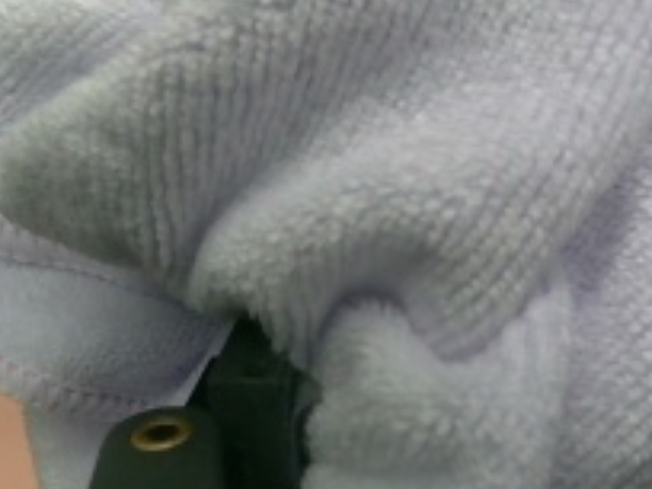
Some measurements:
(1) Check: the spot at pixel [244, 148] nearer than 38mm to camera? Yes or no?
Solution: No
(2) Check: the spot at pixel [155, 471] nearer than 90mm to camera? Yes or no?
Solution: Yes
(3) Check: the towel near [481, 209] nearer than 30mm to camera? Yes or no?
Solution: No
